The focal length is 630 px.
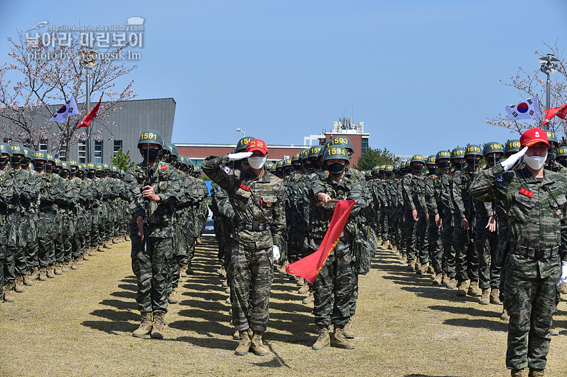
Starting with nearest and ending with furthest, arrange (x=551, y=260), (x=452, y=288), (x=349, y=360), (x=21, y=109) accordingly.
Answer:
(x=551, y=260), (x=349, y=360), (x=452, y=288), (x=21, y=109)

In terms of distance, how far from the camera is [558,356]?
26.4ft

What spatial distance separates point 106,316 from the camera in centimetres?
1086

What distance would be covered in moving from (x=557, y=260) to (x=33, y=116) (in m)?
39.5

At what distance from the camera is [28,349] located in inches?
329

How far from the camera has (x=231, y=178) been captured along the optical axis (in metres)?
8.62

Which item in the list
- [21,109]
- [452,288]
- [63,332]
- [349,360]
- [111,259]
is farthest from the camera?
[21,109]

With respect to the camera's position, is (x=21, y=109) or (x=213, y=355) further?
(x=21, y=109)

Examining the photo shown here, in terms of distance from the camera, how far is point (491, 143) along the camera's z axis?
474 inches

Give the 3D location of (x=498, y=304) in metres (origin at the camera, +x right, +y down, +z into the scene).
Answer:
(4.10, 2.22, 11.96)

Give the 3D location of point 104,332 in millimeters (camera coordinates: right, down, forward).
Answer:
(-2727, 2199, 9562)

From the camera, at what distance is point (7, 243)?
39.4ft

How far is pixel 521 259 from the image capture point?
662 cm

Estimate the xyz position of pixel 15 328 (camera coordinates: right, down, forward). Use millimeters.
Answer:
(-4174, 2178, 9789)

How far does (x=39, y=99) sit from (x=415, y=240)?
88.3 feet

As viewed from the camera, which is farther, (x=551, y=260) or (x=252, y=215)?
(x=252, y=215)

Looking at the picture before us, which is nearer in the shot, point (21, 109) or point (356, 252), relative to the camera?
point (356, 252)

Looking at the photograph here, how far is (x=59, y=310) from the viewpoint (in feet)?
37.1

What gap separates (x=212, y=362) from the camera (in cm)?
791

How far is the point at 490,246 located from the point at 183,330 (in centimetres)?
590

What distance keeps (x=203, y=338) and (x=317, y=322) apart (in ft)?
5.78

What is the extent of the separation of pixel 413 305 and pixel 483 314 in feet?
4.87

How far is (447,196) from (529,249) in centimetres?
755
